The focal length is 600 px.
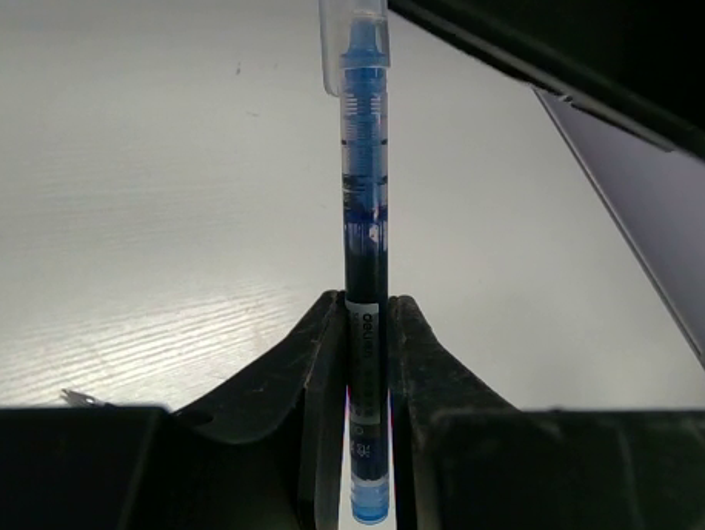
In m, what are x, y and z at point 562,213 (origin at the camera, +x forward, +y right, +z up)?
(0.724, 0.259, 0.063)

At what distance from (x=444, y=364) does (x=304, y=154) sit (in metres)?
0.487

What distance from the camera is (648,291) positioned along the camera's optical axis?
73.4cm

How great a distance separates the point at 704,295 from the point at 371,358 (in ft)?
2.527

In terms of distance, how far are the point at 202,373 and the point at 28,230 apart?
149mm

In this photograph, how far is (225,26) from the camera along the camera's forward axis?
59.9cm

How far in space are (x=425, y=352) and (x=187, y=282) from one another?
1.215ft

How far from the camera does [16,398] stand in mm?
362

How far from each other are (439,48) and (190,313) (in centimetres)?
51.5

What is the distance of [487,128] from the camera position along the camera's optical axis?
0.736 metres

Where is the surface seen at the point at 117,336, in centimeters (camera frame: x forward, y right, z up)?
(40.6, -15.3, -4.6)

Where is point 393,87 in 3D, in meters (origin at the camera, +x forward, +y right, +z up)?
(0.684, 0.047, 0.205)

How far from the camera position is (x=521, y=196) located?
70.0 cm

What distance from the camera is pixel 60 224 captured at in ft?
1.391

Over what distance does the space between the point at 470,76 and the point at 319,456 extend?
2.489 feet

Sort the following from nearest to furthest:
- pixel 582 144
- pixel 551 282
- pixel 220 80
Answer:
pixel 220 80, pixel 551 282, pixel 582 144

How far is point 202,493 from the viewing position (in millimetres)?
48

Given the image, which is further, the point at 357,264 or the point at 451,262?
the point at 451,262

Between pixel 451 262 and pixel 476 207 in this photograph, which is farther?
pixel 476 207

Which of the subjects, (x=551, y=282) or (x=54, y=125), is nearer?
(x=54, y=125)

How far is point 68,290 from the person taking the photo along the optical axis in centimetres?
40.6

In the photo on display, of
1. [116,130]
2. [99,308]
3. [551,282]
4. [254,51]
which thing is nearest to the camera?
[99,308]

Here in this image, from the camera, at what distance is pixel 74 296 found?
406mm
